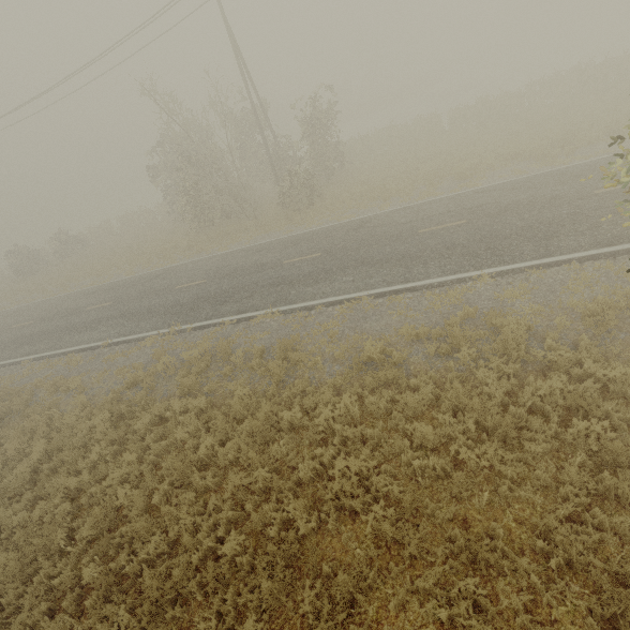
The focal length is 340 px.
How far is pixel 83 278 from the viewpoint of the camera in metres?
25.5

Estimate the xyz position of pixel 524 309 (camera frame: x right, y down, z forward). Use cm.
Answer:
(539, -15, 892)

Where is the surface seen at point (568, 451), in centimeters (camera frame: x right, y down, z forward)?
(442, 239, 600)

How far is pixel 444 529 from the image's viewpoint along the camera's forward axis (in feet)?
18.4

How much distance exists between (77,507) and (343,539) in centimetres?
678

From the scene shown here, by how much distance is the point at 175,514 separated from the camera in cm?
688

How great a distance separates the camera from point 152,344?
13.5 m

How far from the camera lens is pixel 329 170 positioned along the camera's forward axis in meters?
24.6

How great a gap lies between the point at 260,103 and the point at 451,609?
26.2 metres

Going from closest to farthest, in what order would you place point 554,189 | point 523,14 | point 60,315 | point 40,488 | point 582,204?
point 40,488
point 582,204
point 554,189
point 60,315
point 523,14

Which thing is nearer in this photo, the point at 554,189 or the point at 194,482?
the point at 194,482

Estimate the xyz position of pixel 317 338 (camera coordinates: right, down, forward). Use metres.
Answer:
(0.08, 0.72, 10.60)

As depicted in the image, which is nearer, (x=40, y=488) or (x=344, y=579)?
(x=344, y=579)

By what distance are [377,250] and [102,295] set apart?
1612 cm

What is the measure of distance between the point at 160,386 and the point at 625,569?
1128 cm

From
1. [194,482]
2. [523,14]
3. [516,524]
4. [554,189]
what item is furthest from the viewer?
[523,14]

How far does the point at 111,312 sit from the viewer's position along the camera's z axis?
55.8ft

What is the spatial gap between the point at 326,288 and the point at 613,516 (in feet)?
30.6

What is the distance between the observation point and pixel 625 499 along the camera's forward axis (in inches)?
200
